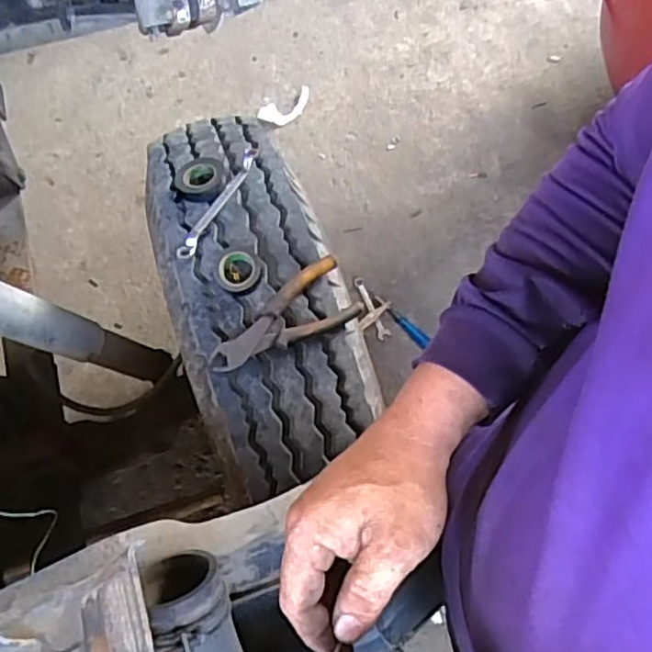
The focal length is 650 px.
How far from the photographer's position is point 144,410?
1.109 m

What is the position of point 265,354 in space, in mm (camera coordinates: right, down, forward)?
(-62, 30, 679)

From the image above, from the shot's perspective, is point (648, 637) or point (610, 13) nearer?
point (648, 637)

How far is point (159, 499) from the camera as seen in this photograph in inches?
51.69

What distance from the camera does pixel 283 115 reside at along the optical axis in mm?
1650

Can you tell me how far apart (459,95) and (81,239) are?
3.307 ft

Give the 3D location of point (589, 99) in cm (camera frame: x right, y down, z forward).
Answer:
(66.5, -57.2, 165.3)

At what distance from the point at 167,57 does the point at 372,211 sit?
2.197 ft

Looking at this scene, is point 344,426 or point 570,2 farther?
point 570,2

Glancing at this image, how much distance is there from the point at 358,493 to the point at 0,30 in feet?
4.309

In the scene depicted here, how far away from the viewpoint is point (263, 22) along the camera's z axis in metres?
1.724

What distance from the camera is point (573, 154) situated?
1.367 feet

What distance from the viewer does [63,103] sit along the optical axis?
1.598m

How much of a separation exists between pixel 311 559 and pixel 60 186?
141.2 cm

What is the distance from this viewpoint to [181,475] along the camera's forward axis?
1326 mm

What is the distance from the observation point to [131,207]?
1.551m

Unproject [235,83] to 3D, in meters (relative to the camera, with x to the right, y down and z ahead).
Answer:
(-0.235, -0.630, 1.698)

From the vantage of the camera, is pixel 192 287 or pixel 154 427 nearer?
pixel 192 287

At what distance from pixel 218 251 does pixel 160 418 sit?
506 millimetres

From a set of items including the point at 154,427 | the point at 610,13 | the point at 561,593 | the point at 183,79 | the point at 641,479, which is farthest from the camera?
the point at 183,79

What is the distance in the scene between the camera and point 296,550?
353 mm

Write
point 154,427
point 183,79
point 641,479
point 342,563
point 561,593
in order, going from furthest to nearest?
point 183,79 > point 154,427 > point 342,563 > point 561,593 > point 641,479

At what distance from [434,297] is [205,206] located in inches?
32.45
